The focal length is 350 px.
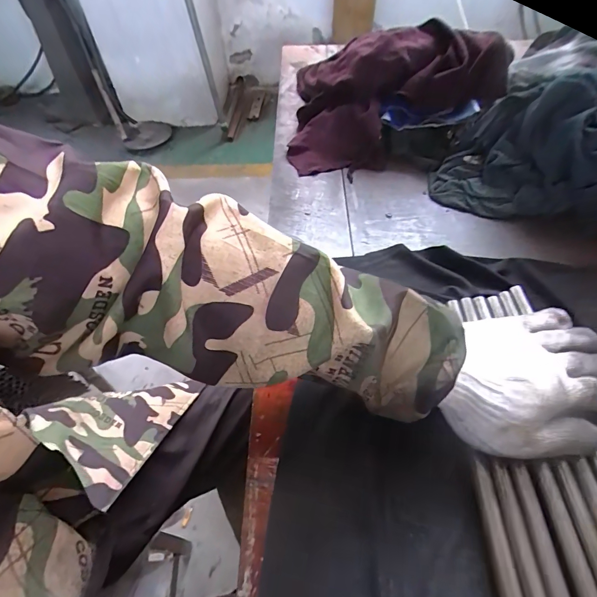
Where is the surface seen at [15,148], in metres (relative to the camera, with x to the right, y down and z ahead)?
(-0.138, -0.073, 0.173)

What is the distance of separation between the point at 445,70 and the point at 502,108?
0.357ft

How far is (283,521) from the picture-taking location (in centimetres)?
26.0

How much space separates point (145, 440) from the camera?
0.432 m

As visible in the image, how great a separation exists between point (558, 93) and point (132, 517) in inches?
27.65

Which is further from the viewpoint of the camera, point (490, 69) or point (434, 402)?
point (490, 69)

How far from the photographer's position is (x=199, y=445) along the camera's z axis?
46.5 cm

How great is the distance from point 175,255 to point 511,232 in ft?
1.417

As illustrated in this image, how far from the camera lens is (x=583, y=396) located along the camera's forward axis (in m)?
0.272

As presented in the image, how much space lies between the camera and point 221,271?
0.200 m

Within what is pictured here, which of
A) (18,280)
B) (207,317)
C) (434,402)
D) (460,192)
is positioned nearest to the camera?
(18,280)

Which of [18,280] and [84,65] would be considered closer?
[18,280]

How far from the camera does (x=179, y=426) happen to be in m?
0.464

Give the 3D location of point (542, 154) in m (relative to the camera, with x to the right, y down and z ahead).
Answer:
(0.300, -0.177, 0.435)

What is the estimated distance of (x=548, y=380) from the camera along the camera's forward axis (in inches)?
10.61

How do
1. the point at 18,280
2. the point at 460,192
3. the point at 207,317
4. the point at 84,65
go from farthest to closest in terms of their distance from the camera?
the point at 84,65 > the point at 460,192 > the point at 207,317 > the point at 18,280

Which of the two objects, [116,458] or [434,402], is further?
[116,458]

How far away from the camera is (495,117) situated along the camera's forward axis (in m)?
0.479

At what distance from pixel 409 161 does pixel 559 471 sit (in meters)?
0.432

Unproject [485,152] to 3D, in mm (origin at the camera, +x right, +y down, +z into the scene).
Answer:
(256, -200, 486)

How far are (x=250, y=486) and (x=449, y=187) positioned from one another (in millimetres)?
443

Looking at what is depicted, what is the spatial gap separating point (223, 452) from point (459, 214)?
48.1cm

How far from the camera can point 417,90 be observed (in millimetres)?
525
